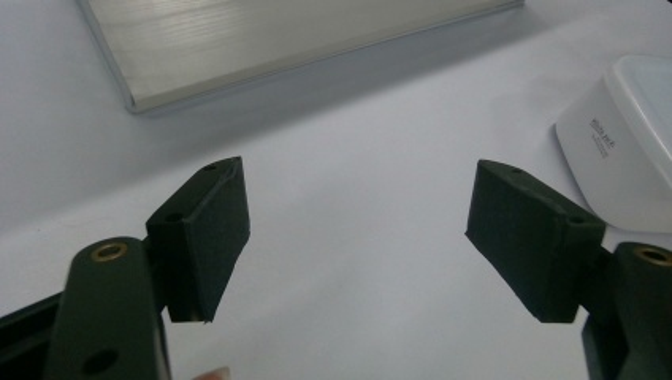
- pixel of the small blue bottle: Small blue bottle not found
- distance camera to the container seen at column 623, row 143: 20.6cm
